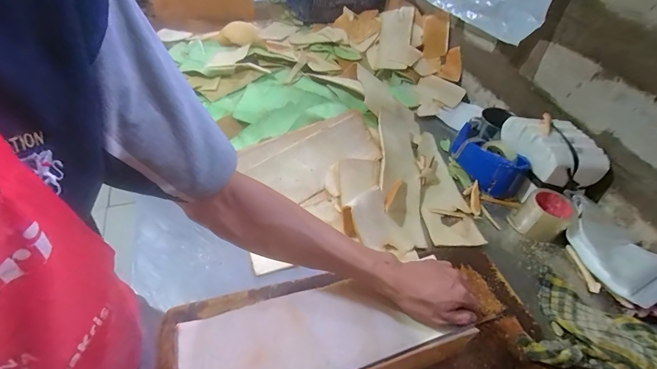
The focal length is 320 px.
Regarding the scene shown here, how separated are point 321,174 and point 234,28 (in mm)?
740

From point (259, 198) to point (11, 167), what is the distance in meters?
0.240

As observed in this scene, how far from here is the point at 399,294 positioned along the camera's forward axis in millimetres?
413

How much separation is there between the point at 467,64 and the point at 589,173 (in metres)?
0.573

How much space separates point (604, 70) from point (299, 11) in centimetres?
126.1

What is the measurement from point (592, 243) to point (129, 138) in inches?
33.74

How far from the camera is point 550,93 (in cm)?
84.9

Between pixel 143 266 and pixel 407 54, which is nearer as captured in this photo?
pixel 143 266

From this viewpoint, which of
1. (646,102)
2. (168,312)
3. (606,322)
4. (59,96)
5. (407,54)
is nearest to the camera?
(59,96)

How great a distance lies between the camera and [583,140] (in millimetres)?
759

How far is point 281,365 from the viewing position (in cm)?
37.5

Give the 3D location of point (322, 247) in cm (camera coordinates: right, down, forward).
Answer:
(-0.8, 8.0, 40.8)

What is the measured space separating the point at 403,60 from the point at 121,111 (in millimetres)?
1108

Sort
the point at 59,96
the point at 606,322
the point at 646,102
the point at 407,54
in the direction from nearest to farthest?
the point at 59,96, the point at 606,322, the point at 646,102, the point at 407,54

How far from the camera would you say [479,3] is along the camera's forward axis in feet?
3.239

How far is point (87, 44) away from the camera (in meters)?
0.194

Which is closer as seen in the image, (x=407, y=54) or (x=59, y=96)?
(x=59, y=96)

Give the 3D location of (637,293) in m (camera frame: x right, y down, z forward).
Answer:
(0.578, 0.205, 0.605)

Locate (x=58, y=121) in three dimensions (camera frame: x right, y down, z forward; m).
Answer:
(-0.170, -0.040, 0.203)

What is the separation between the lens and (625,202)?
0.732m

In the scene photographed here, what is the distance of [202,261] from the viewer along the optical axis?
0.588m

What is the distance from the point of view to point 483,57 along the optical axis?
3.421 ft
